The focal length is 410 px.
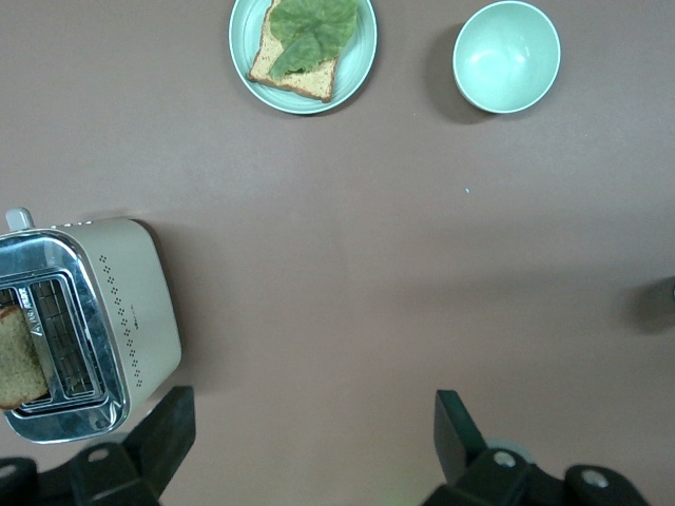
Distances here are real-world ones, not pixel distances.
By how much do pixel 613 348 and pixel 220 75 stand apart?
0.717 m

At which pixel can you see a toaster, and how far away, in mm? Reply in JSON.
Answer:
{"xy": [95, 316], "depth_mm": 450}

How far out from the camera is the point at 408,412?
25.79 inches

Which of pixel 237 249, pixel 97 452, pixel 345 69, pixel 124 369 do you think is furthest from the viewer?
pixel 237 249

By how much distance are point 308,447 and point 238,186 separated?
0.434 m

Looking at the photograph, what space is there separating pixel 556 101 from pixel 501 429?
50.7 centimetres

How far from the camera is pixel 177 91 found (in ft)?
1.908

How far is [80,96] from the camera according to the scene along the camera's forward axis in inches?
23.05

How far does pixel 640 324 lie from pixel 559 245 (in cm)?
18.2

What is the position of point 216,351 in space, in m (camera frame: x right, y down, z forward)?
(-0.196, 0.149, 0.645)

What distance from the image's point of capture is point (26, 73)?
0.582 meters

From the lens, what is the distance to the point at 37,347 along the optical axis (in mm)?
458

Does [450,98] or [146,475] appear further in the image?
[450,98]

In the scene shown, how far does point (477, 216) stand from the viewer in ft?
1.972

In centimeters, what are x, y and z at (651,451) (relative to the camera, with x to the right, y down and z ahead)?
(50.1, 31.3, 65.5)

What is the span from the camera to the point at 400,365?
2.106ft

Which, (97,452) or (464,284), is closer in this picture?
(97,452)

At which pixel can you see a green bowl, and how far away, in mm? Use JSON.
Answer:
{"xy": [506, 56], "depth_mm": 553}

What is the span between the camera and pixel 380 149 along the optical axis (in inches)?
23.18
